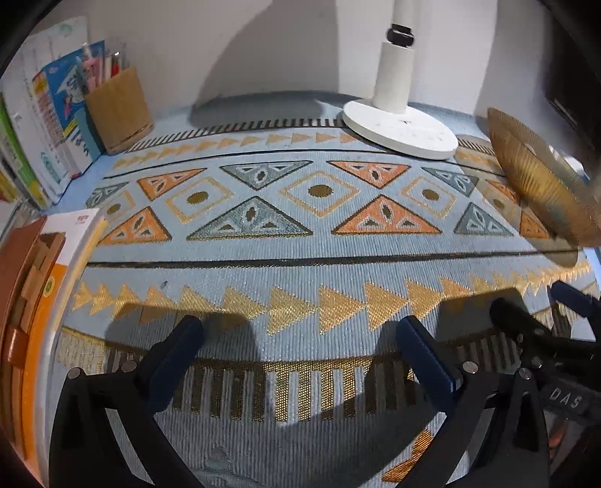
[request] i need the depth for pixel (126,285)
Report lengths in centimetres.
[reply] 12.6
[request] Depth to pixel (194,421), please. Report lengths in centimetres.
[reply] 8.2
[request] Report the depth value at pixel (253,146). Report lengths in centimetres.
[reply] 22.1
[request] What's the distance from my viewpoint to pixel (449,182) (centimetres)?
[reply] 19.0
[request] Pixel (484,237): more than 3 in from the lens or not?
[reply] Yes
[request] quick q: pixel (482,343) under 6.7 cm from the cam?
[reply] No
